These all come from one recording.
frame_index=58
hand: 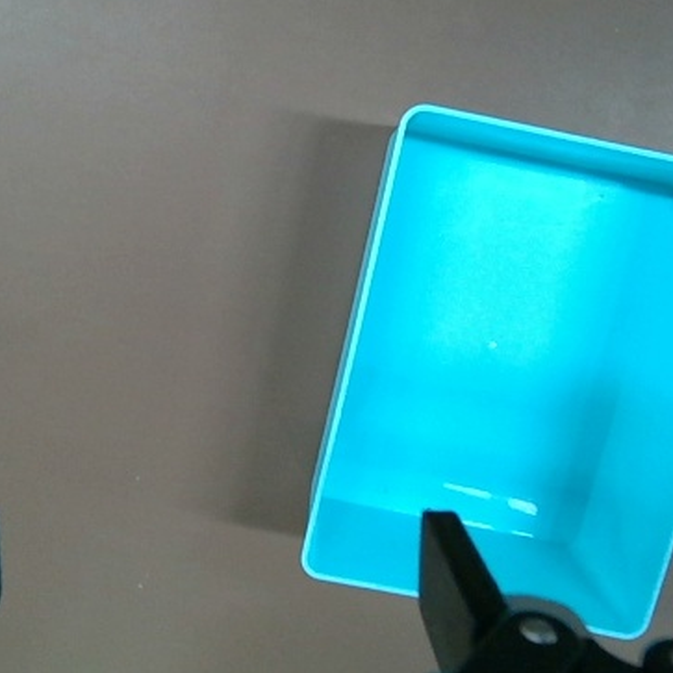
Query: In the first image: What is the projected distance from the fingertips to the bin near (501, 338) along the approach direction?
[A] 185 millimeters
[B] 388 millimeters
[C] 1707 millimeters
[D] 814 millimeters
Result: B
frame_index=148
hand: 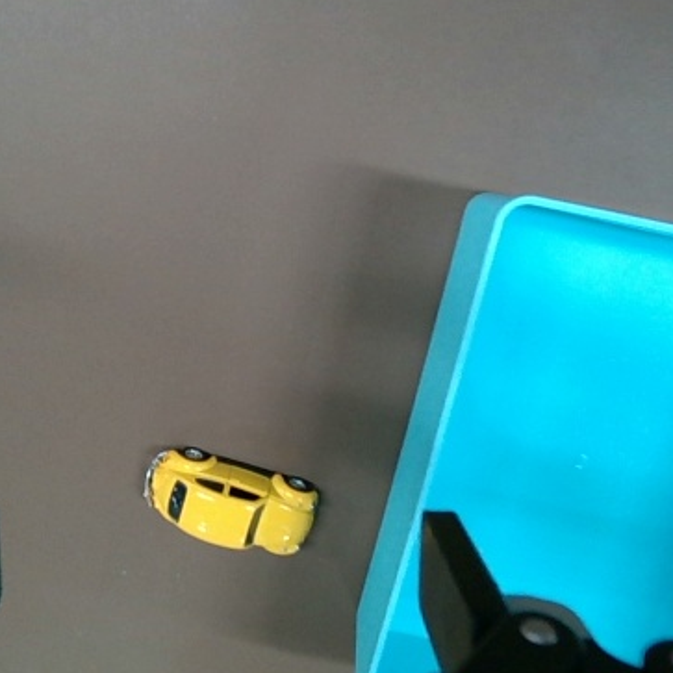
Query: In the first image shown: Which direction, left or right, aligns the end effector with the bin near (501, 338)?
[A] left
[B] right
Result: B
